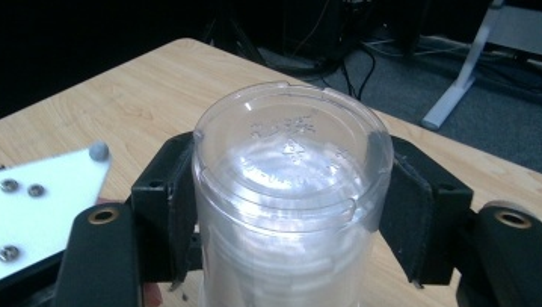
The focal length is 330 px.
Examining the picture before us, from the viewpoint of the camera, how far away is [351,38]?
1.72 meters

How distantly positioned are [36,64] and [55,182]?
0.99 m

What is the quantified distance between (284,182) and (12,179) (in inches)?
3.36

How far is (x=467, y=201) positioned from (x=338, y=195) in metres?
0.03

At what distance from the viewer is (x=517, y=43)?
4.390 ft

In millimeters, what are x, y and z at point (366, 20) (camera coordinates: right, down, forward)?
(509, -715, 1766)

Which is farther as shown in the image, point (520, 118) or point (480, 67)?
point (480, 67)

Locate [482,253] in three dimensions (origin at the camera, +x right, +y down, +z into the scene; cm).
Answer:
(4.0, 1.9, 6.6)

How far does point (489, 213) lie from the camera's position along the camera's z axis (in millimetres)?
70

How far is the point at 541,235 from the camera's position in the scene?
65mm

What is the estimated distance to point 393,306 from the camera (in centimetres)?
25.5

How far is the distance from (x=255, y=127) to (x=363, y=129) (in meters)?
0.03

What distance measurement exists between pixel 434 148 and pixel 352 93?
4.035 feet

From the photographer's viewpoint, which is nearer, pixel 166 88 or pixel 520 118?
pixel 166 88

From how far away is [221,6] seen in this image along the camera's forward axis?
1388mm

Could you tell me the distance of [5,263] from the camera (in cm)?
8.3

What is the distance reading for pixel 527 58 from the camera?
1721 mm

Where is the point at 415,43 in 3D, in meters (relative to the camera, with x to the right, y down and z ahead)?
(0.662, -0.506, 1.521)

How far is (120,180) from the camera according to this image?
0.34 meters

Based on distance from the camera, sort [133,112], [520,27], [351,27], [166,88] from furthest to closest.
[351,27], [520,27], [166,88], [133,112]

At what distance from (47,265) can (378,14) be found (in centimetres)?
206.9

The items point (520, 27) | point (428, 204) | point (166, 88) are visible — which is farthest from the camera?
point (520, 27)

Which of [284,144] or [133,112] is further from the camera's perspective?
[133,112]
